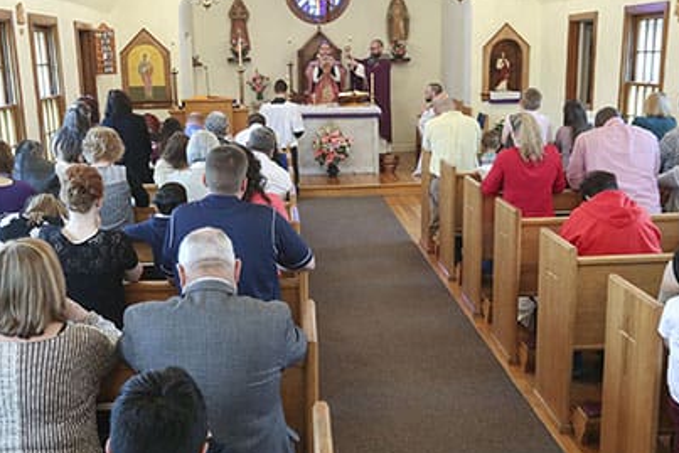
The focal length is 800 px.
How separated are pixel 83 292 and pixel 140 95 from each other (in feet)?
27.3

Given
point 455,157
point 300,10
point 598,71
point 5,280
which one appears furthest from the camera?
point 300,10

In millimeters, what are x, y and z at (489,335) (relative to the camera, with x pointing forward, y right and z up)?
(4977, 939, -686)

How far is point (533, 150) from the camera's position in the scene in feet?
15.8

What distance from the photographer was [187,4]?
455 inches

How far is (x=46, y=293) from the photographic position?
191 cm

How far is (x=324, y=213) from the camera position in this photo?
8.65m

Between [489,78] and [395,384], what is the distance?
26.5ft

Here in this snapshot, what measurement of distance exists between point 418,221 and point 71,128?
170 inches

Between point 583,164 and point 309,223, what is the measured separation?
3.60 meters

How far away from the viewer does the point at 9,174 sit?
161 inches

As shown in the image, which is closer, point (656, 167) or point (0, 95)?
point (656, 167)

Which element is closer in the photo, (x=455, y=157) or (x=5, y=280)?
(x=5, y=280)

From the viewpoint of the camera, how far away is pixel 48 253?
6.56 ft

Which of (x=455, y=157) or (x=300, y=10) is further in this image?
(x=300, y=10)

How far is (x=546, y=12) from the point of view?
11.3 meters

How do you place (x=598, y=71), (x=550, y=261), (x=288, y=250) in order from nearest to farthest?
(x=288, y=250) → (x=550, y=261) → (x=598, y=71)

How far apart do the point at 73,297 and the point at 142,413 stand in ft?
5.31

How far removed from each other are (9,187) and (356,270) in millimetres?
3145

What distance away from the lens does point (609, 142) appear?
4.84m

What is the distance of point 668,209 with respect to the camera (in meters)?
5.37

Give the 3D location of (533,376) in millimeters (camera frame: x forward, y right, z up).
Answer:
(4384, 1069, -828)

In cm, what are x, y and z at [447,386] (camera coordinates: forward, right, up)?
(428, 58, -86)
